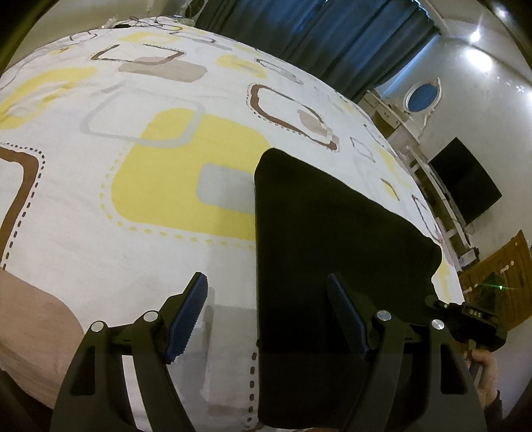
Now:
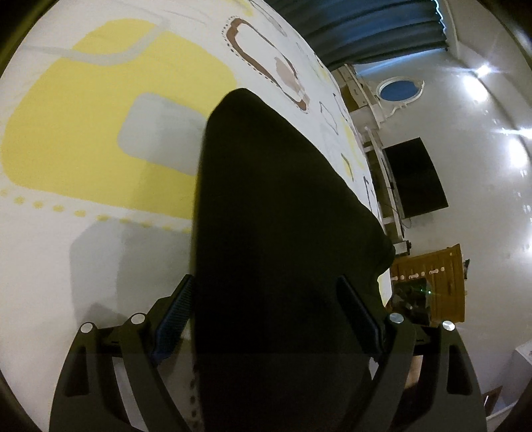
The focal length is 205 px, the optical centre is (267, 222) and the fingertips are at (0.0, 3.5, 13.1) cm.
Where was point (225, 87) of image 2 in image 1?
[262, 150]
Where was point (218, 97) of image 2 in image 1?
[258, 158]
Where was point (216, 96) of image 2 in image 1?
[256, 159]
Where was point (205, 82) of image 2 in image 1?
[246, 150]
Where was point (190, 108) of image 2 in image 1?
[240, 170]
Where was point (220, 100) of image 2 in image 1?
[259, 160]
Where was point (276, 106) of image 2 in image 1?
[304, 155]
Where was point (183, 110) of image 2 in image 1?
[235, 172]
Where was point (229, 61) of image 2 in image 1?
[259, 126]
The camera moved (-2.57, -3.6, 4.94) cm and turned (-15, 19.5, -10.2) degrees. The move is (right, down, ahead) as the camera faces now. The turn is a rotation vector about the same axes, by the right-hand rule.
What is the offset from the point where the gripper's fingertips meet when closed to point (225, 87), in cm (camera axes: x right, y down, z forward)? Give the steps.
Same point in image 1: (262, 150)
Lens distortion: too large to triangulate
Depth by eye ≈ 17.2 cm
Right of the camera ≈ -4.2 cm
Down from the camera ≈ -13.6 cm
Offset = (right, down, depth) - fingertips = (-4.2, -13.6, 17.2) - (0.0, 3.5, 13.1) = (-4.2, -17.1, 4.1) cm
If I closed now, would that point be between the fingertips? no
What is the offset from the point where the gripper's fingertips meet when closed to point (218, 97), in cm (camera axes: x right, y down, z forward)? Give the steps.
Same point in image 1: (258, 158)
Lens distortion: too large to triangulate
Depth by eye ≈ 15.9 cm
Right of the camera ≈ -4.5 cm
Down from the camera ≈ -11.4 cm
Offset = (right, down, depth) - fingertips = (-4.5, -11.4, 15.9) - (0.0, 3.5, 13.1) = (-4.5, -14.9, 2.8) cm
If I closed now, would that point be between the fingertips? no
